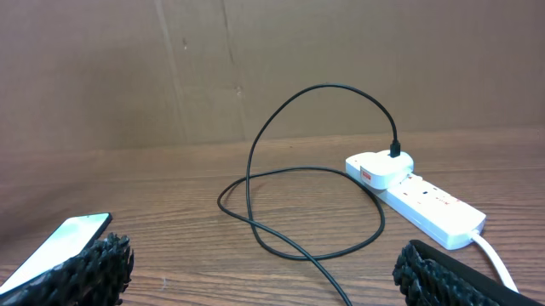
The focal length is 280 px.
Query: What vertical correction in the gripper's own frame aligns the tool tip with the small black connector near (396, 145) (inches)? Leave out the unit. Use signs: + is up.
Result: -3.2
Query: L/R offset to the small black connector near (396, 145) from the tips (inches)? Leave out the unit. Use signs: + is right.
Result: +6.8
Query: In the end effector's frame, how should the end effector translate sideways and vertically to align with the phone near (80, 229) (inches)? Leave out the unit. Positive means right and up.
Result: [-11.2, -8.1]
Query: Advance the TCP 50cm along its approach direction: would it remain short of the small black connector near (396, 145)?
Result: no
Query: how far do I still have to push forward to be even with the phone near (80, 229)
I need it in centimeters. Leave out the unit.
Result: 24.9
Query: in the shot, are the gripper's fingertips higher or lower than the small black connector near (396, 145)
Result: lower
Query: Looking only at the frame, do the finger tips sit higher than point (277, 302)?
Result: yes
